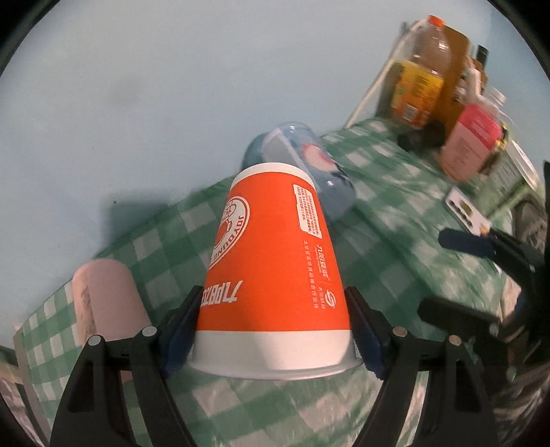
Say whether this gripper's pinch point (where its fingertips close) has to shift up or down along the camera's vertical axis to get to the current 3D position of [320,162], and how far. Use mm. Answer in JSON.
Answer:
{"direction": "up", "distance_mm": 97}

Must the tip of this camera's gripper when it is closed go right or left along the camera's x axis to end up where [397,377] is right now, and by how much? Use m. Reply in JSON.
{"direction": "right", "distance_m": 0.039}

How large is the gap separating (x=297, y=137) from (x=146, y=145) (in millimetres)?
156

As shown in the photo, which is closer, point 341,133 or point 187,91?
point 187,91

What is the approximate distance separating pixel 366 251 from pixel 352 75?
0.266m

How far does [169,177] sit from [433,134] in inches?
18.38

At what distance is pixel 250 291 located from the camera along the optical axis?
7.6 cm

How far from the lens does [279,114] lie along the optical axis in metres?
0.243

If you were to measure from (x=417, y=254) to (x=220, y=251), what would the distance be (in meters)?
0.223

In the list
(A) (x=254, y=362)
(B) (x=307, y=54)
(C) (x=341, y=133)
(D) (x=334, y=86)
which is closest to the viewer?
(A) (x=254, y=362)

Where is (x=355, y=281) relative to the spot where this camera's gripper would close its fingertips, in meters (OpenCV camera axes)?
(0.082, 0.017, 0.063)

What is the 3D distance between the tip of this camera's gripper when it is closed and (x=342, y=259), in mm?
104

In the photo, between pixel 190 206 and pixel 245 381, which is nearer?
pixel 245 381

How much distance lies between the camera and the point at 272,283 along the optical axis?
0.077m

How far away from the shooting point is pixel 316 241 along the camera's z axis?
0.097m

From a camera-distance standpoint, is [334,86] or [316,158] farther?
[334,86]

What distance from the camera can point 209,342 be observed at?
0.070 m

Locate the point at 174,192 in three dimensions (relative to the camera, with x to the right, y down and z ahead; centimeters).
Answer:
(-12.2, -4.5, 23.6)

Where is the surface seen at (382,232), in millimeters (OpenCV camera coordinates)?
(125, 3, 220)

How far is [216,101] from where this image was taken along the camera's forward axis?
0.181 meters

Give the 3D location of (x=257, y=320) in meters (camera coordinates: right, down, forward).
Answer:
(-0.005, 0.031, 0.068)

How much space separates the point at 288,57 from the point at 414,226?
253 millimetres

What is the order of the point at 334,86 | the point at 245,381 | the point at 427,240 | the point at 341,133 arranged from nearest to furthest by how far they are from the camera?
the point at 245,381 → the point at 427,240 → the point at 334,86 → the point at 341,133

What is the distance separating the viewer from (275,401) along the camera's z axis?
136mm

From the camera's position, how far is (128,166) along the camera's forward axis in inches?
6.74

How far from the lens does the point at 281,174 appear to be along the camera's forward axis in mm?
122

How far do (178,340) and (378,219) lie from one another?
236 millimetres
